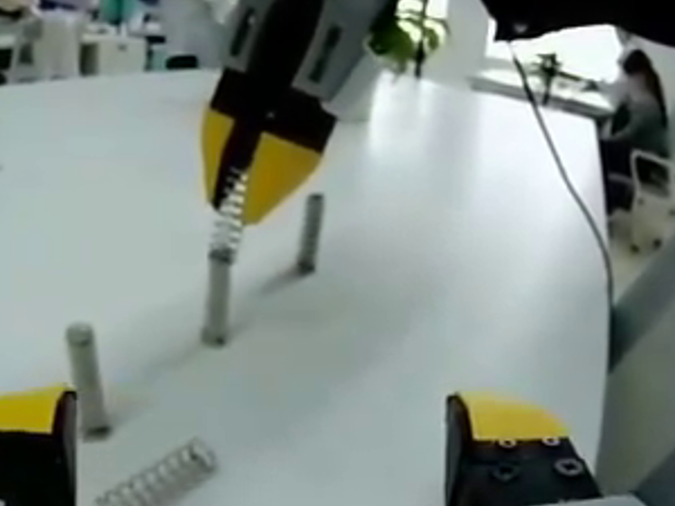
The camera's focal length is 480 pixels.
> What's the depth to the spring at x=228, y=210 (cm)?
23.1 cm.
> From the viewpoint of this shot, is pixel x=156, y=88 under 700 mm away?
No.
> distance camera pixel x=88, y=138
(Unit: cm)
59.6 cm.
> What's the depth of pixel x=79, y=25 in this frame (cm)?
244.0 cm.
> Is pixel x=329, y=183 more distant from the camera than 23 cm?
Yes.
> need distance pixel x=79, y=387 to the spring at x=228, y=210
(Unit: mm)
112 mm.
